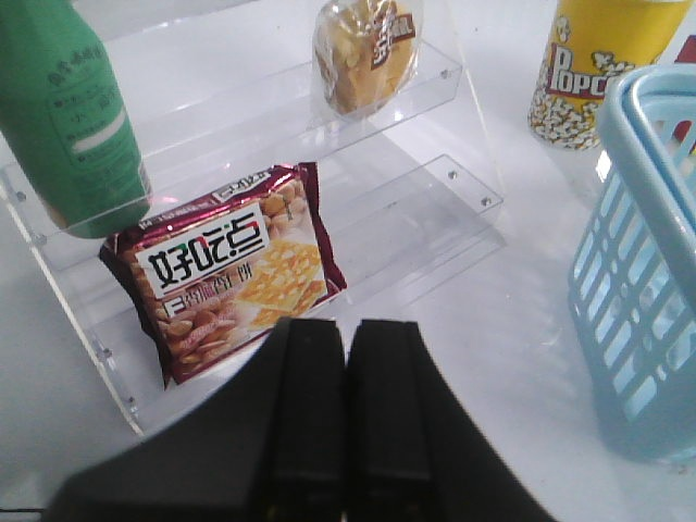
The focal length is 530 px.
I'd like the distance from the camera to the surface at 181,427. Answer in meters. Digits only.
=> 0.076
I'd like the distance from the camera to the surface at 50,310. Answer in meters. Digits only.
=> 0.425
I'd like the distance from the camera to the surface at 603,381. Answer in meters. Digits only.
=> 0.384
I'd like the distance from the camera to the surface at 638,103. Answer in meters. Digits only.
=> 0.314
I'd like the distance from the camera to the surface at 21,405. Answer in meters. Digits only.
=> 0.374
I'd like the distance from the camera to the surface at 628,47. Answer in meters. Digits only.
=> 0.472
